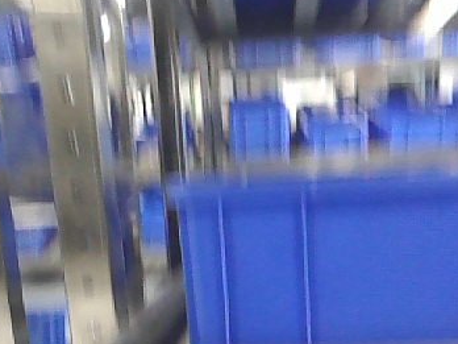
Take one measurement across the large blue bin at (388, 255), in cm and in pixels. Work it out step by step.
Real size ≈ 13.1 cm
Opposite edges: (388, 177), (390, 340)
Size in pixels = √((390 - 388)² + (340 - 177)²) = 163 px
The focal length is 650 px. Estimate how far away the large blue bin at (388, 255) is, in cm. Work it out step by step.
Distance = focal length × real size / size in pixels = 650 × 13.1 / 163 = 52.2 cm
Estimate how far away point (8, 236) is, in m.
0.621
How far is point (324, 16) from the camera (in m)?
1.281
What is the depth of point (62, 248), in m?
0.637
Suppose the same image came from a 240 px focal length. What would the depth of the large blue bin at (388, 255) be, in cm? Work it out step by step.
Distance = focal length × real size / size in pixels = 240 × 13.1 / 163 = 19.3 cm
